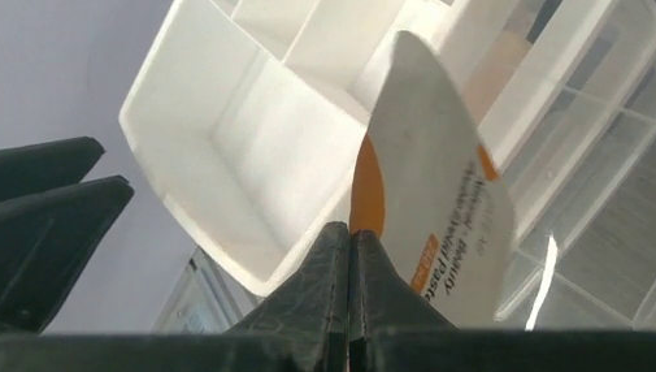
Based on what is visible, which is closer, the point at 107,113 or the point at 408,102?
the point at 408,102

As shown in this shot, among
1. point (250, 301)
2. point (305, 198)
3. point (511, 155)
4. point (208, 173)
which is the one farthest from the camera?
point (250, 301)

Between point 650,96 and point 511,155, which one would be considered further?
point 650,96

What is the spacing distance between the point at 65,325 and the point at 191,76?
521 mm

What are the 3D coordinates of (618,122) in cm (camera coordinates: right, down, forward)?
(20.7, -4.5, 38.4)

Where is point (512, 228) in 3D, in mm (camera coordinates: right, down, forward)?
(66, 15, 195)

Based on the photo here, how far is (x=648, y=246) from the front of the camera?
356 millimetres

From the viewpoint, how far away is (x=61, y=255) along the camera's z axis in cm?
26.5

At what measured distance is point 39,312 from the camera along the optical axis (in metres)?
0.266

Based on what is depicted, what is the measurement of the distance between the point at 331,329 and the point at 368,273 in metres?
0.027

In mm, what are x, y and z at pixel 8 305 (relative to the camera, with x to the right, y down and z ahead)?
(-141, 52, 257)

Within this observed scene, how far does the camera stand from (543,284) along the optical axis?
0.404 m

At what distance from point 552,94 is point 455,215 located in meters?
0.137

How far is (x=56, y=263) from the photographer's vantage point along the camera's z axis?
0.868 ft

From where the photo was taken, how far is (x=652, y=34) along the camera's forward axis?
1.042 ft

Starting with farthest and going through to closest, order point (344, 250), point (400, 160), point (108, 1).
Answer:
point (108, 1)
point (400, 160)
point (344, 250)

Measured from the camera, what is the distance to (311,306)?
0.300ft

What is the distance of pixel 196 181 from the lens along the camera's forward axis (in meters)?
0.331

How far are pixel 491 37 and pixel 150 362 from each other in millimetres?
236

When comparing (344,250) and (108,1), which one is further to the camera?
(108,1)

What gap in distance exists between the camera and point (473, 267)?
0.585 feet

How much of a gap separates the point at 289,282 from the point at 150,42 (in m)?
0.545

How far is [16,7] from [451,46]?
0.452m
